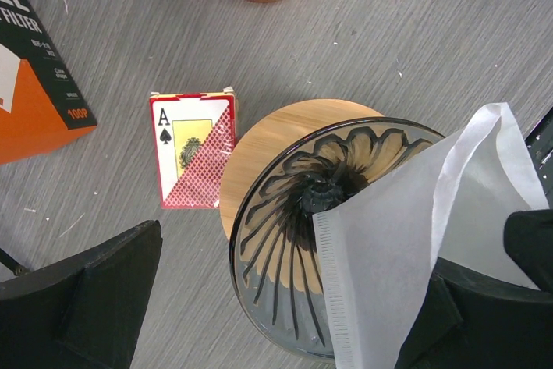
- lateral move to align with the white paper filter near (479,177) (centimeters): 7.6 to the right
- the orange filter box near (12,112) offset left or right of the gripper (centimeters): 14.5 to the left
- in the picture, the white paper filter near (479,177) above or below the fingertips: above
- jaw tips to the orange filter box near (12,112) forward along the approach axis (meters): 0.078
